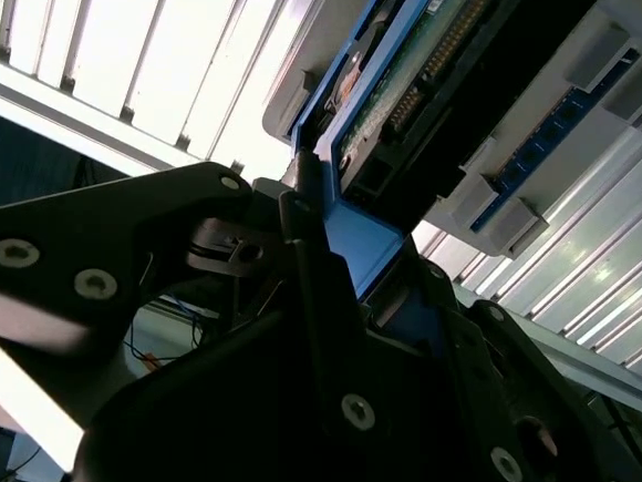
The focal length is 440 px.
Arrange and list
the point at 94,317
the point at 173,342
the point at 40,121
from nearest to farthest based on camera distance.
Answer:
the point at 94,317 → the point at 40,121 → the point at 173,342

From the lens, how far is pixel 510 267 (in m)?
0.353

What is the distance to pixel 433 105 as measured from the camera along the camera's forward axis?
0.371ft

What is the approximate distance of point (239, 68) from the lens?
27.0 centimetres

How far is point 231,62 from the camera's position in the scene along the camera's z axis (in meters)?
0.268

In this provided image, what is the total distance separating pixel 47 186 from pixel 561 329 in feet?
4.411

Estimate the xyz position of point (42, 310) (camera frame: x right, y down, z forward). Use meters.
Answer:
(-0.040, 0.010, 0.062)

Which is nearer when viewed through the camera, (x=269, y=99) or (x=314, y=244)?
(x=314, y=244)

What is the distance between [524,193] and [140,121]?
26.9 centimetres

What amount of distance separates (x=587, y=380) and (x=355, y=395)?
1.487 feet

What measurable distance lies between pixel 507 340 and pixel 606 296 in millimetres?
322

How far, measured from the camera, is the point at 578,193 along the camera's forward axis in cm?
31.6

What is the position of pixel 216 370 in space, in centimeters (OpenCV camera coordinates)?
(-1.6, 2.0, 6.8)

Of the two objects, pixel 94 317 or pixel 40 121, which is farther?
pixel 40 121

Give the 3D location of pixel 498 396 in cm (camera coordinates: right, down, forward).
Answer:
(3.3, 2.9, 8.2)

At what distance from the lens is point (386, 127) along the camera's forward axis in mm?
120

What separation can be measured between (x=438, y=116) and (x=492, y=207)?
0.637 ft

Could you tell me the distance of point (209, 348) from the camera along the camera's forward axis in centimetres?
7.1

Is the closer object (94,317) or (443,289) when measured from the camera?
(94,317)

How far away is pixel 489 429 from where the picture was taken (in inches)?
2.90

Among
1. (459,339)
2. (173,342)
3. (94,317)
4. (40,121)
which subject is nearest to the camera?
(94,317)

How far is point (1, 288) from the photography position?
6.2 cm

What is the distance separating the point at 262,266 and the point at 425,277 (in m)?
0.044
